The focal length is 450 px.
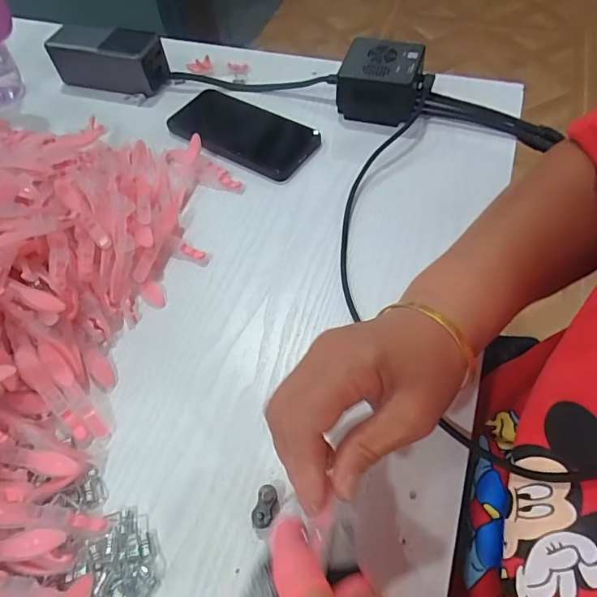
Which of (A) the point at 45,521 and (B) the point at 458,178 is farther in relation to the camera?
(B) the point at 458,178

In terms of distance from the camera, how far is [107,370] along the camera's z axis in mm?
342

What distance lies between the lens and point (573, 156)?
1.019ft

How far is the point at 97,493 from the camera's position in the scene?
296mm

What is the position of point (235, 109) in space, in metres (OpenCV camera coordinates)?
(-0.069, -0.208, 0.498)

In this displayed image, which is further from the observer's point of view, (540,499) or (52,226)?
(52,226)

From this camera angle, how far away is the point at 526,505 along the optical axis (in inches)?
9.64

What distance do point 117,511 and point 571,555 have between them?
0.835 ft

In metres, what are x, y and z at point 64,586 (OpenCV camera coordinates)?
(-0.133, 0.163, 0.258)

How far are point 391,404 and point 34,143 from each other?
0.428 metres

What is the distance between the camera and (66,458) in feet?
0.952

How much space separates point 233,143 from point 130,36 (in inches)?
7.38

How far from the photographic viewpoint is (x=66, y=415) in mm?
313

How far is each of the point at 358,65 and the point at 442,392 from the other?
366 millimetres

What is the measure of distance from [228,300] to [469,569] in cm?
25.1

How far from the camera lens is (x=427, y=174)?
44.4cm

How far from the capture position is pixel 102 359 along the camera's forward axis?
0.347 meters

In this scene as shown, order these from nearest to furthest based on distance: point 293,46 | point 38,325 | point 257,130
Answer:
point 38,325 < point 257,130 < point 293,46

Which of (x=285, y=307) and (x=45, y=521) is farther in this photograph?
(x=285, y=307)

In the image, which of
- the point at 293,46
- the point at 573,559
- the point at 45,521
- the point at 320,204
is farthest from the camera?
the point at 293,46

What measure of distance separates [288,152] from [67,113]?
278 mm

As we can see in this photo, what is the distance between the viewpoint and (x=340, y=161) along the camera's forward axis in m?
0.453

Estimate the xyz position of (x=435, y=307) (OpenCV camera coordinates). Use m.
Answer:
(0.076, 0.005, 0.252)
